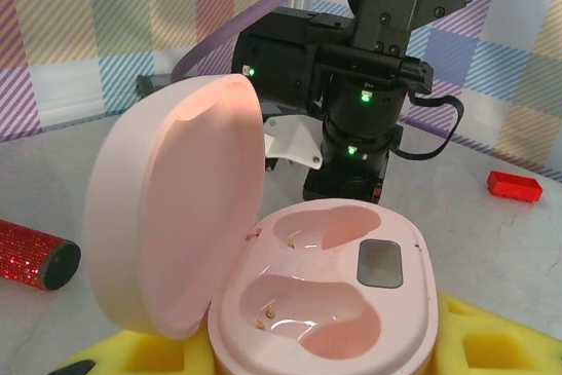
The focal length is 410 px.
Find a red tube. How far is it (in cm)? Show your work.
Position in the image: (31, 262)
Edge pixels: (26, 285), (42, 232)
Size in pixels = sqrt((42 - 26)^2 + (285 - 232)^2) = 55 px
True size ≈ 3.9 cm
Distance = focal length * true size / size in pixels = 410 * 3.9 / 55 = 29.1 cm
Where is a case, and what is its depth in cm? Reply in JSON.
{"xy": [327, 330], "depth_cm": 6.7}
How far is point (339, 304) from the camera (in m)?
0.071
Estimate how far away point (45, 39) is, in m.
0.496
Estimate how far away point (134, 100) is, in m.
0.632
